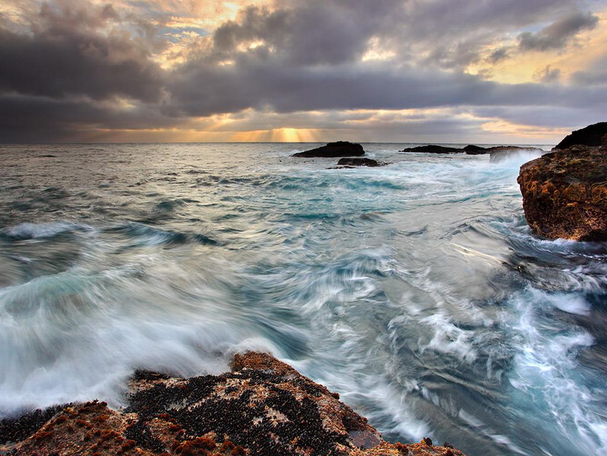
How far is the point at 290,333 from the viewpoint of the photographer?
437 cm

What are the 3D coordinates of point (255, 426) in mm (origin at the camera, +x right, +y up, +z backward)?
(-306, -1257, -1977)

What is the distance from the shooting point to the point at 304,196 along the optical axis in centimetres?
1489

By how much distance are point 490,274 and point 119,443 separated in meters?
6.02

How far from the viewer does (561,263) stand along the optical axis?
5934 mm

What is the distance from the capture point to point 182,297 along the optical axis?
5.06 meters

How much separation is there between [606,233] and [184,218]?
36.2 feet

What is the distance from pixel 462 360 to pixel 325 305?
216 centimetres

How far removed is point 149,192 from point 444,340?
595 inches

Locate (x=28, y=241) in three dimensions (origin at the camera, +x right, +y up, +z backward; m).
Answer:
(-6.64, -0.32, -7.53)

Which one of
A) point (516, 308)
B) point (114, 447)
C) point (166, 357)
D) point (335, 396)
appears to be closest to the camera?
point (114, 447)

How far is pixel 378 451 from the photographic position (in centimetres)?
192

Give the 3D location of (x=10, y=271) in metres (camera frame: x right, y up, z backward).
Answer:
(-5.10, -0.76, -5.43)

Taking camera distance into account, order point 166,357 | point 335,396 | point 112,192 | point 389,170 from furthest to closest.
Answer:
1. point 389,170
2. point 112,192
3. point 166,357
4. point 335,396

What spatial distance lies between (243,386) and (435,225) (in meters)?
8.30

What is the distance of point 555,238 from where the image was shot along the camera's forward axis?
271 inches

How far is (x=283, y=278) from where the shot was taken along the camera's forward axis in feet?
20.6

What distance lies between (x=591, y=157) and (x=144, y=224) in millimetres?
11747

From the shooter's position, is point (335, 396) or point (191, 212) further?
point (191, 212)

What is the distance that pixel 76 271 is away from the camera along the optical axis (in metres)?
5.47

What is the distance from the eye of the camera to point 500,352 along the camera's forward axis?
3656 millimetres

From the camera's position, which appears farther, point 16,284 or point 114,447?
point 16,284

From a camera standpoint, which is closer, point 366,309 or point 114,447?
point 114,447
